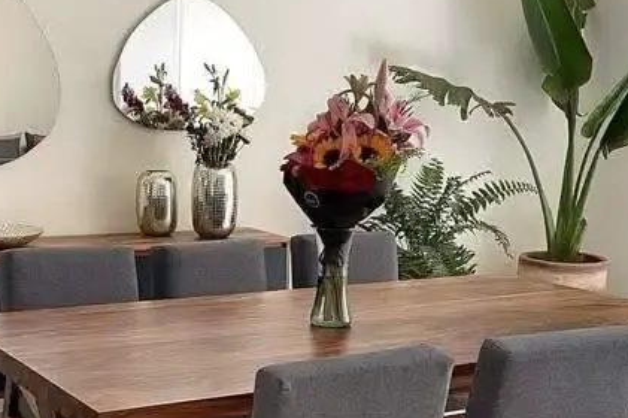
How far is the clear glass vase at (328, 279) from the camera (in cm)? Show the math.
Opposite edges: (331, 228), (330, 329)
True size: about 28.3 cm
Apparent size = sqrt((331 - 330)^2 + (329 - 228)^2) = 101 px
Focal length: about 1100 px
Depth = focal length * true size / apparent size = 1100 * 28.3 / 101 = 308.2 cm
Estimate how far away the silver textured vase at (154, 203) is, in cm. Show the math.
Opposite edges: (156, 169), (156, 238)
True size: about 29.6 cm
Apparent size = 238 - 169 = 69 px
Depth = focal length * true size / apparent size = 1100 * 29.6 / 69 = 471.9 cm
